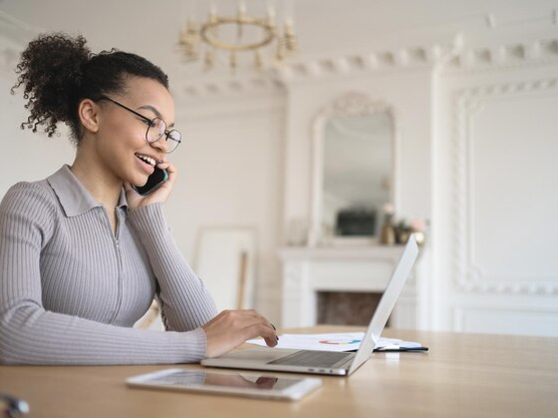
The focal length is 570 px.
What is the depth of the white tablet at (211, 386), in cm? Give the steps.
Edge pixels: (132, 376), (313, 391)
Actual span: about 21.3 cm
Apparent span = sqrt((313 - 132)^2 + (391 - 376)^2) = 182 px
Depth = focal length * actual span / apparent span = 570 * 21.3 / 182 = 66.7 cm
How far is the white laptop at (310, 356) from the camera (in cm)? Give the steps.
Edge pixels: (205, 366), (416, 242)
Actual span: about 37.6 cm
Apparent span = sqrt((416 - 205)^2 + (366 - 242)^2) = 245 px
Depth = focal length * actual span / apparent span = 570 * 37.6 / 245 = 87.5 cm
